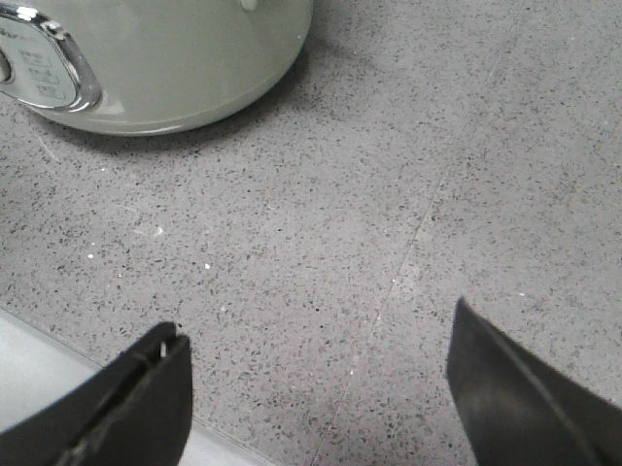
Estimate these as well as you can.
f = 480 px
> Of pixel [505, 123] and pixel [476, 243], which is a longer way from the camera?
pixel [505, 123]
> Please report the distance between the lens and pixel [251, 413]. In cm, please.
25.9
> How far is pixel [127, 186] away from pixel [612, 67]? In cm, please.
39.6
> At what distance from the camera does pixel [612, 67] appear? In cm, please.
39.9
